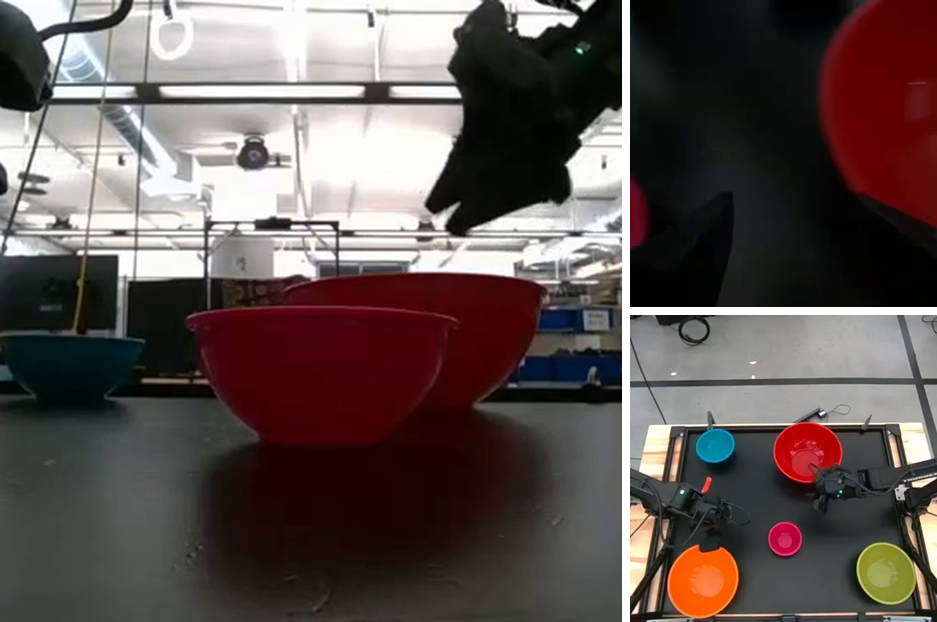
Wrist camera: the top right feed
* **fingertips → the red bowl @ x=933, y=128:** 18.7 centimeters
